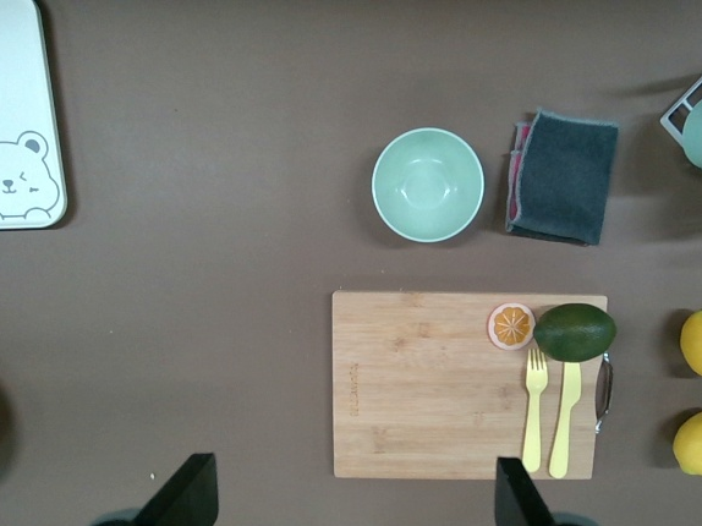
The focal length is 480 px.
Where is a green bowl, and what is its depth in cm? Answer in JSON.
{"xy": [428, 174], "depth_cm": 53.9}
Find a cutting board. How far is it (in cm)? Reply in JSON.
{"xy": [431, 400], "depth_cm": 58.2}
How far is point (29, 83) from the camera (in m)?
0.538
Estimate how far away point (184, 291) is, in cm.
57.9
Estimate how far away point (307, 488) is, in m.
0.616
